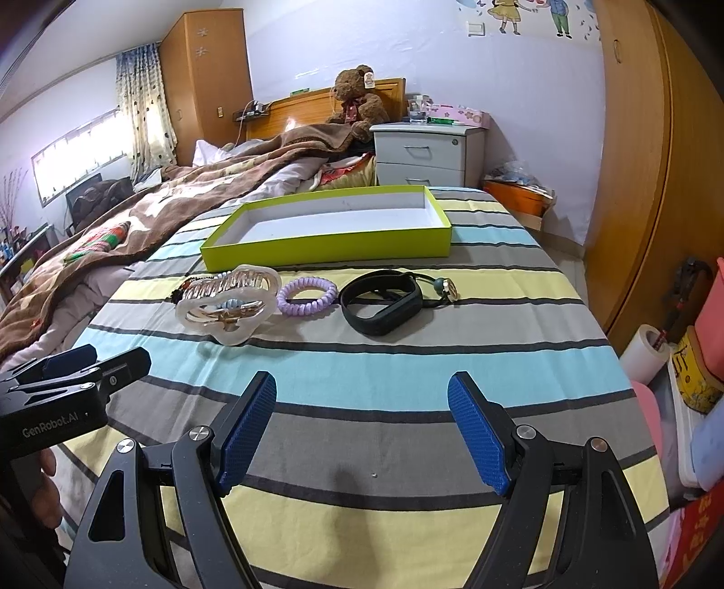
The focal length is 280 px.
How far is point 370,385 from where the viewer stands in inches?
6.62

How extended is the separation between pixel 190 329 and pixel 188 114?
2.445 m

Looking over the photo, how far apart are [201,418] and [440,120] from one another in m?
1.341

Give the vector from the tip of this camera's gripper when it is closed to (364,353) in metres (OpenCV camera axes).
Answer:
(0.002, -0.003, 0.059)

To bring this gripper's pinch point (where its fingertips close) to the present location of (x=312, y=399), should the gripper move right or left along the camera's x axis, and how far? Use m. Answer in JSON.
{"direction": "left", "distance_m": 0.030}

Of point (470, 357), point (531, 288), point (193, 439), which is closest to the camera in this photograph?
point (193, 439)

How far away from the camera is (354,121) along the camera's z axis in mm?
1117

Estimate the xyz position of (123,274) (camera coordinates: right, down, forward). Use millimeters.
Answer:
(-546, -69, 469)

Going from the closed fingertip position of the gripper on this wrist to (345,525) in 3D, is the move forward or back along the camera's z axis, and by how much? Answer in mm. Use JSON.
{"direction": "back", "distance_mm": 27}

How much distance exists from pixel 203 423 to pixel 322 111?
188.1 cm

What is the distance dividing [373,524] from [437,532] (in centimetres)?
3.1

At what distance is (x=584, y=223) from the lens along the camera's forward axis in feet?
3.398

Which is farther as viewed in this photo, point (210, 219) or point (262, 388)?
point (210, 219)

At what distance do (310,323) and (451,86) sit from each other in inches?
58.21

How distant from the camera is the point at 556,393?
141 mm

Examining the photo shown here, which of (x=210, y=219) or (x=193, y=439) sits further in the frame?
(x=210, y=219)

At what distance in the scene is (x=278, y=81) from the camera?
157.1cm

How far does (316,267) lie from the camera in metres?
0.279

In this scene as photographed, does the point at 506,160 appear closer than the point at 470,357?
No

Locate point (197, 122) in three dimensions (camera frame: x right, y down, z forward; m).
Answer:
(-1.276, -1.431, 1.561)

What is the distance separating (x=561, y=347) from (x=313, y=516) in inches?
7.83

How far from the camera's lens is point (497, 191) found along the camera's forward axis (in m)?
1.060

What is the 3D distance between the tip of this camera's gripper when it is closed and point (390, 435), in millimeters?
40

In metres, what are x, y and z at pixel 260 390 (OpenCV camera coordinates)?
(-0.038, 0.033, 0.099)

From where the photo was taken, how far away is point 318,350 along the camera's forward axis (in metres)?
0.194

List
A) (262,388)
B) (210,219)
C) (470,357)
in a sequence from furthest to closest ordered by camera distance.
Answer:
(210,219)
(470,357)
(262,388)

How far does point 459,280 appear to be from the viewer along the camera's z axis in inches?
9.51
